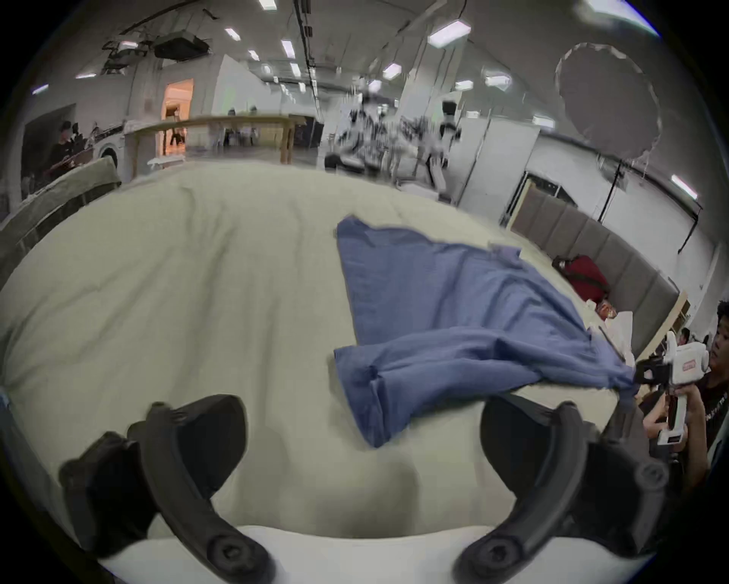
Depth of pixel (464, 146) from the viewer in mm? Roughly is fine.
Approx. 2928 mm
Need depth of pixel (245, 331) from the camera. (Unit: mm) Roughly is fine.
Approx. 147 mm
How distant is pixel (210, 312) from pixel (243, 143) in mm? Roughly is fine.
Approx. 6996 mm
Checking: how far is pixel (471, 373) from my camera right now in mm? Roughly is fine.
Approx. 138 mm
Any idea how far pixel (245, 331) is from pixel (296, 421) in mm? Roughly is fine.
Approx. 79 mm
